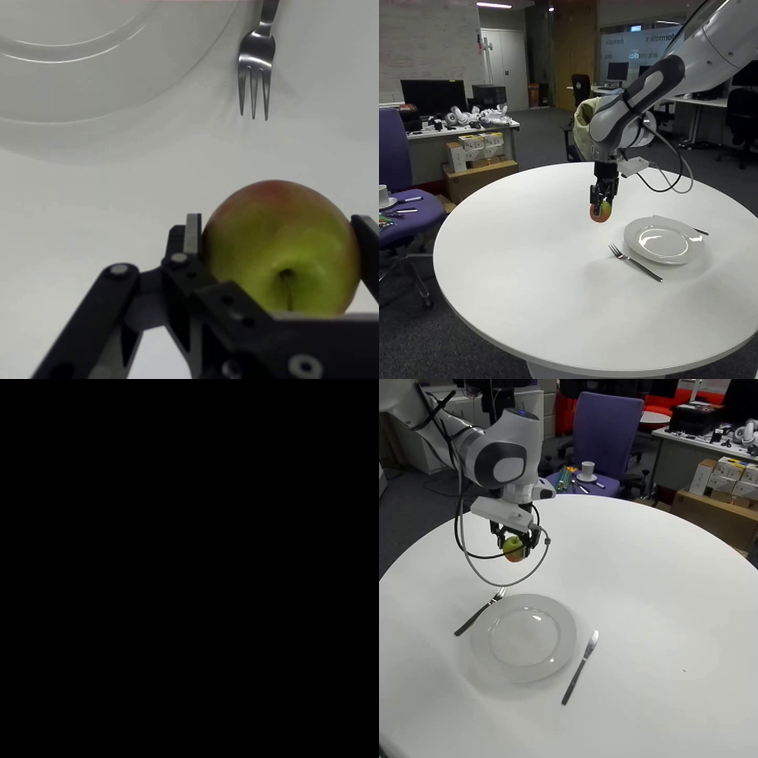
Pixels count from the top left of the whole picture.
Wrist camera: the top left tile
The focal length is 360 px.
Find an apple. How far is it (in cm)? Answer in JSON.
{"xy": [280, 239], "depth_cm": 13.6}
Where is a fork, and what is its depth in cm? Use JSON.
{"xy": [257, 51], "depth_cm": 24.6}
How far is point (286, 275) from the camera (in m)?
0.140
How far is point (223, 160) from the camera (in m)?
0.272
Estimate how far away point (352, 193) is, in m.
0.295
